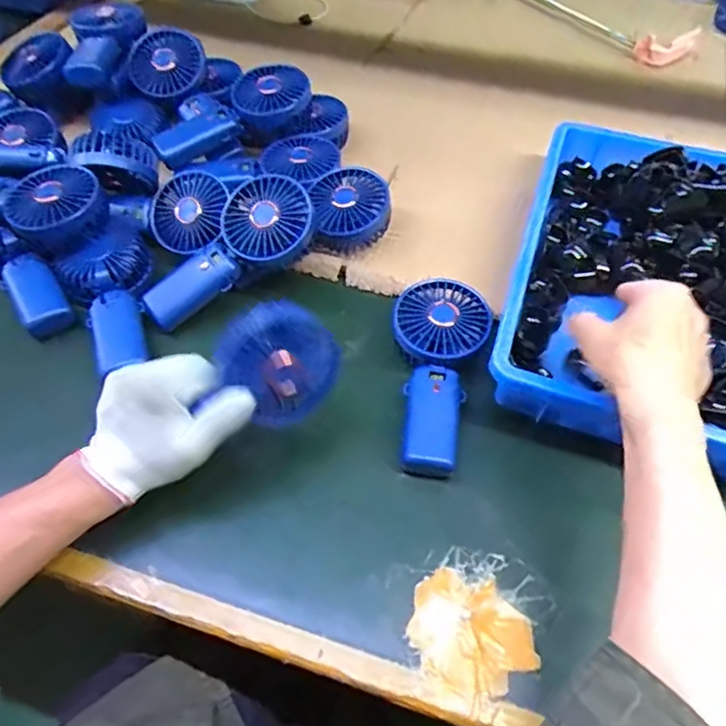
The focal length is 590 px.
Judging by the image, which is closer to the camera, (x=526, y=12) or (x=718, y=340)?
(x=718, y=340)

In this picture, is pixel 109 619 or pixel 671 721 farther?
pixel 109 619

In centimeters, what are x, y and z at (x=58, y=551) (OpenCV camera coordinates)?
(-21.4, 13.3, 41.2)

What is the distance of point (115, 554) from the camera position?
447 mm

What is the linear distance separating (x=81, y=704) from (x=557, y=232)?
58.7cm

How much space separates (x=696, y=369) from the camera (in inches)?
15.18

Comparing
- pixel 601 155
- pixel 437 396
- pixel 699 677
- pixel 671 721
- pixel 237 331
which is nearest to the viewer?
pixel 671 721

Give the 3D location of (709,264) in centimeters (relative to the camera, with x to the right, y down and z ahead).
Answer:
(31.0, -8.9, 52.4)

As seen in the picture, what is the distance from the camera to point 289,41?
3.441 feet

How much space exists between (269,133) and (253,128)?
1.8cm

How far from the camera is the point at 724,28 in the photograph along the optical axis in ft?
3.032

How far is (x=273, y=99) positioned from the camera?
0.631 meters

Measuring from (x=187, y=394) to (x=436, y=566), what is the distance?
22.2 cm

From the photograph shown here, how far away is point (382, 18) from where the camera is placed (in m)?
1.017

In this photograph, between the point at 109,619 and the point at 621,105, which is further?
the point at 621,105

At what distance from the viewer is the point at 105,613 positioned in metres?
0.487

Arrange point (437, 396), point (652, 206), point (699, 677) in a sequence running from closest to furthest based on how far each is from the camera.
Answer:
point (699, 677) → point (437, 396) → point (652, 206)

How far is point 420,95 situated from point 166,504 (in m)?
0.660

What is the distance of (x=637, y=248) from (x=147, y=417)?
456 mm

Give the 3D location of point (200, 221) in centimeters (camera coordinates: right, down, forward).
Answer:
(-16.1, -13.9, 57.8)

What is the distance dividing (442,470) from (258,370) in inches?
6.69

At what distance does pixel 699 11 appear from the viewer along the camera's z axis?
971 millimetres

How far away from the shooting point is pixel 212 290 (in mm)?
561
